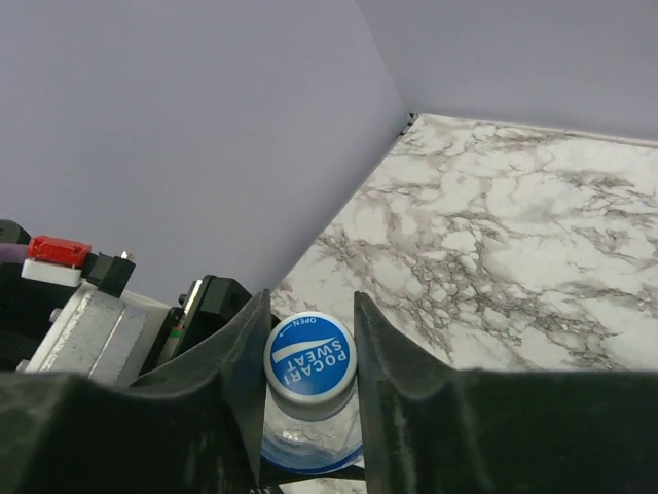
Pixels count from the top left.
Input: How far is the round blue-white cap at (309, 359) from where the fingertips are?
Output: 3.1cm.
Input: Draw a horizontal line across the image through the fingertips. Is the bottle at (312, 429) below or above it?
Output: Below.
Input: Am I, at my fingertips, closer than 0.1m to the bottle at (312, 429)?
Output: yes
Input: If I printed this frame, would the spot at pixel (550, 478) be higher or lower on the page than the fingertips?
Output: Lower.
